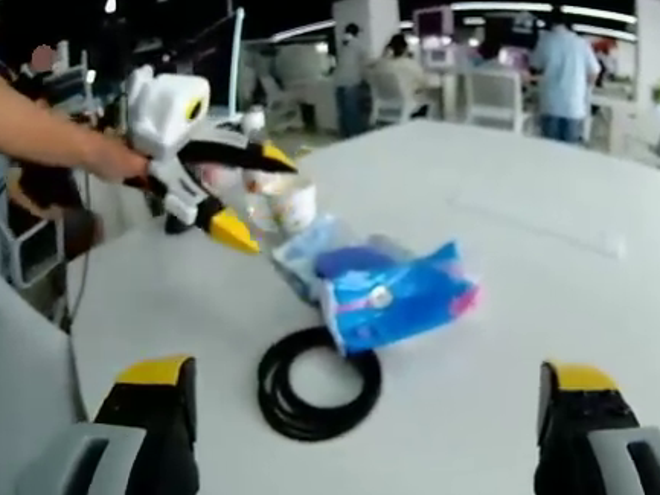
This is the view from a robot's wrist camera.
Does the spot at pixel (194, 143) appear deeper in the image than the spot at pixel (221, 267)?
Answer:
no
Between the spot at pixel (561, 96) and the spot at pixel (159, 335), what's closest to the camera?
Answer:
spot at pixel (159, 335)
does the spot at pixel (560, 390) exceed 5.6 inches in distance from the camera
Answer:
no
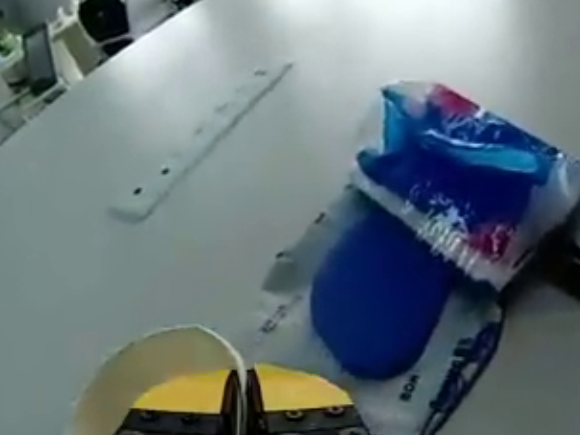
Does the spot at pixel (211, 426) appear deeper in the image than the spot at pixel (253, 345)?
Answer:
no
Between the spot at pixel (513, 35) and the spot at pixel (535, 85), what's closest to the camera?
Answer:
spot at pixel (535, 85)
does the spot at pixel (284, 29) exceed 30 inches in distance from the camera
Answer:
no
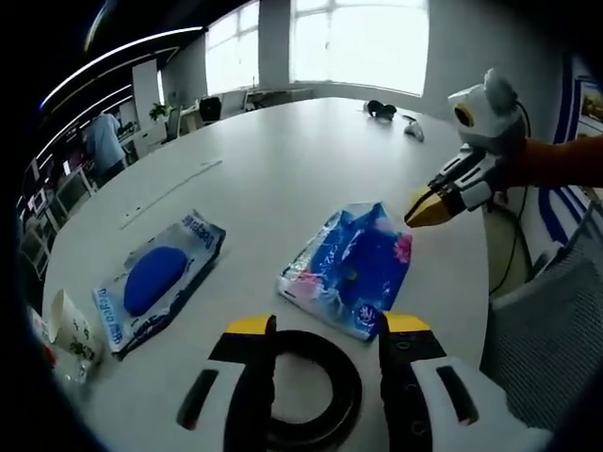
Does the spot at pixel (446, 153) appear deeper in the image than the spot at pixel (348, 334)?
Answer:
yes
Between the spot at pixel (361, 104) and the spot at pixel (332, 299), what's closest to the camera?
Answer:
spot at pixel (332, 299)
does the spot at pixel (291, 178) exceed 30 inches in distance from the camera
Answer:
no
